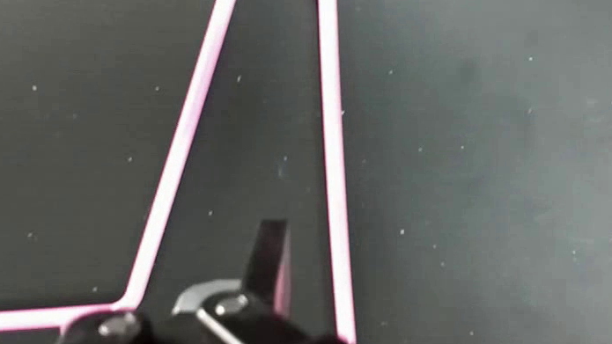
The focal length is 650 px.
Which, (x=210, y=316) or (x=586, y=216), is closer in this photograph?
(x=210, y=316)

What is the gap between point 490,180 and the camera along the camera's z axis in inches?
10.48

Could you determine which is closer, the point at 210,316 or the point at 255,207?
the point at 210,316

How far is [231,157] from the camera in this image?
0.892ft

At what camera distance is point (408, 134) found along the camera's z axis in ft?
0.877

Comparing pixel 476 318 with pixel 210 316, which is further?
pixel 476 318

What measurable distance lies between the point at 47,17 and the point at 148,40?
0.043m

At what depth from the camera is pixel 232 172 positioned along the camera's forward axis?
0.892 ft

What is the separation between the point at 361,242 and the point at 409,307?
3.4 centimetres

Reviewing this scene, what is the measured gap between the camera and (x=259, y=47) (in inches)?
10.62

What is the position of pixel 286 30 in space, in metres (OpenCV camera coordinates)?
(-0.008, -0.059, 0.269)

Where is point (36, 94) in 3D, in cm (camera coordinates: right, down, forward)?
(-11.2, -3.2, 27.7)

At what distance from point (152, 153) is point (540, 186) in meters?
0.163

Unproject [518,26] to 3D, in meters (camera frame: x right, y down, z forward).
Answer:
(0.088, -0.060, 0.264)

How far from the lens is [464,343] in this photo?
27.0 centimetres

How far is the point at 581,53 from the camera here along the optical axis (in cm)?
26.3

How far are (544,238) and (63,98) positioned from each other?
0.209 m

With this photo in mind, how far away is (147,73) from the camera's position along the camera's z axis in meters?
0.273

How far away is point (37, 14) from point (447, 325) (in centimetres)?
21.5

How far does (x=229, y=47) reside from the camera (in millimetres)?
271

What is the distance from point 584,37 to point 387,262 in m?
0.125
